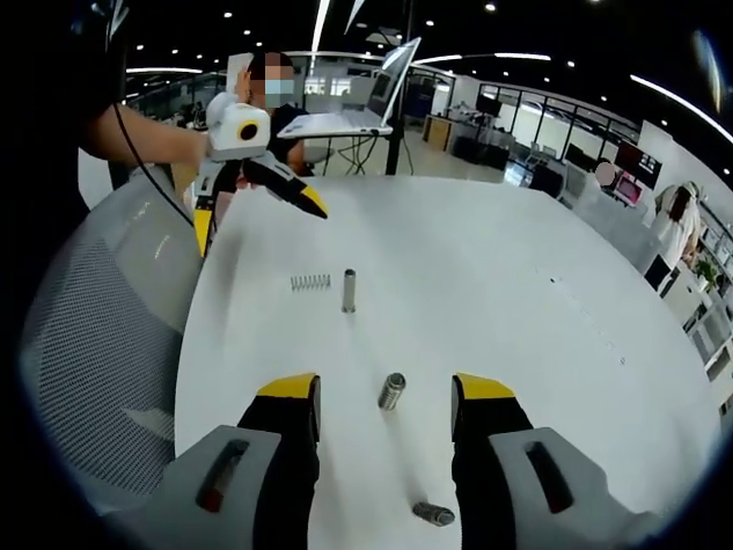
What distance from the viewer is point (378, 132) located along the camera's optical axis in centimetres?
49.1

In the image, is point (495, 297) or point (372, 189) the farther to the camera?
point (372, 189)

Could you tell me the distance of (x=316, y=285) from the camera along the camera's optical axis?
1.040 ft

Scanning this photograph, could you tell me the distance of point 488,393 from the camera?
0.081m

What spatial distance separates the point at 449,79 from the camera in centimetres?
406.9

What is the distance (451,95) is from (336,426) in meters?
6.248

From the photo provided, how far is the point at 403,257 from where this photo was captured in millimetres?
379

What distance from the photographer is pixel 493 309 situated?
1.010 feet

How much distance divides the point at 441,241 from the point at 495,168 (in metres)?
4.967

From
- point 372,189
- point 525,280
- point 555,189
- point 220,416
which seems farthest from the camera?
point 555,189

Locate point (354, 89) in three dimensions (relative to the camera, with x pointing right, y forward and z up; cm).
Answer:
(-30.1, 419.7, 399.2)

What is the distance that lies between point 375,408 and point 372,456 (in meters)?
0.048

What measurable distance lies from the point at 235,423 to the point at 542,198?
1.152 metres

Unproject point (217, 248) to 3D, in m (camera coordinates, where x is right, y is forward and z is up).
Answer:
(-0.254, 0.360, 0.044)

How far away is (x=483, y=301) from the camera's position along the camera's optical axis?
1.046ft

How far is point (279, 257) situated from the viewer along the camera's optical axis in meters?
0.355

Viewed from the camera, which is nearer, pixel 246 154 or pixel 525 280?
pixel 246 154

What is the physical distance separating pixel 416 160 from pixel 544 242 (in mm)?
3648

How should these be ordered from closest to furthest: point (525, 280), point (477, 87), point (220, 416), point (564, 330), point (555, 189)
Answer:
point (220, 416) < point (564, 330) < point (525, 280) < point (555, 189) < point (477, 87)

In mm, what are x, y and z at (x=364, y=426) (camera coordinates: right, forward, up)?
(-3, 187, -134)

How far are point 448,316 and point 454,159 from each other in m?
4.824

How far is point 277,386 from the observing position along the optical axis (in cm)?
9.1
